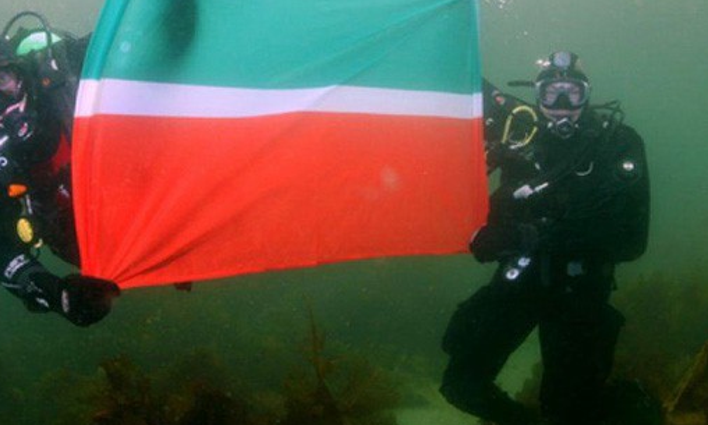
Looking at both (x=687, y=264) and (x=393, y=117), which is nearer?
(x=393, y=117)

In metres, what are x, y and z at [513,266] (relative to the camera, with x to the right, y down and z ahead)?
(1.12, 0.38, 4.58)

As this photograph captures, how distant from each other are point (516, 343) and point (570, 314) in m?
0.62

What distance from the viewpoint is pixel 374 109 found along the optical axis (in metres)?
3.81

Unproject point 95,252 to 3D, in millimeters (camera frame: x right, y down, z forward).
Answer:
(-1173, 183, 2775)

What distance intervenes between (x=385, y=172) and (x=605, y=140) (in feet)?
5.64

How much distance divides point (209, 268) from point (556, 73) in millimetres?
2833

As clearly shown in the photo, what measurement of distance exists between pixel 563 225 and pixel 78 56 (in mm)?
3313

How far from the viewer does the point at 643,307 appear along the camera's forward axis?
28.9 feet

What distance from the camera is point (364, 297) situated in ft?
36.9

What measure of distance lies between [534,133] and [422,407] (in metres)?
4.58

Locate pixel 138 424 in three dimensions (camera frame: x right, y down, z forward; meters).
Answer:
(-0.76, 0.75, 2.19)

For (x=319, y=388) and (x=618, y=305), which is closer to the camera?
(x=319, y=388)

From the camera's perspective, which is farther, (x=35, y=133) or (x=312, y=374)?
(x=312, y=374)

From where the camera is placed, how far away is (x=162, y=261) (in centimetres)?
295

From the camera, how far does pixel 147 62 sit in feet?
9.89

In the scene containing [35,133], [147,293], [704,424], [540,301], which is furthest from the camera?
[147,293]

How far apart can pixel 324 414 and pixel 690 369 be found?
183 cm

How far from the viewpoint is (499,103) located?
4.63 meters

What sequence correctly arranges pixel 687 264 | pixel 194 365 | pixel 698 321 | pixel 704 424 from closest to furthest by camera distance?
pixel 704 424 < pixel 194 365 < pixel 698 321 < pixel 687 264

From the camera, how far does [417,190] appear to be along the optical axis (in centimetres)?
377

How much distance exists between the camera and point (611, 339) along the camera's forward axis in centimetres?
464

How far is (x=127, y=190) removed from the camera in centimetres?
289
